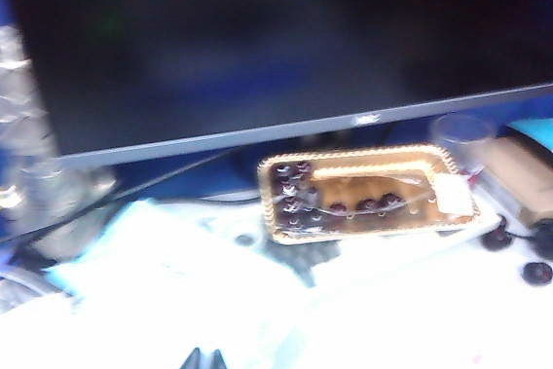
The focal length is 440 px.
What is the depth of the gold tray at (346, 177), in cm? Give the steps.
Physical span ≈ 20.6 cm
Edge pixels: (262, 201), (435, 186)
Span in pixels = sqrt((435 - 262)^2 + (201 - 186)^2) = 174 px
Distance = focal length * physical span / span in pixels = 440 * 20.6 / 174 = 52.1 cm
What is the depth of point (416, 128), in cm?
62.4
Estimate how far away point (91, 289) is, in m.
0.408
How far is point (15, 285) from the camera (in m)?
0.506
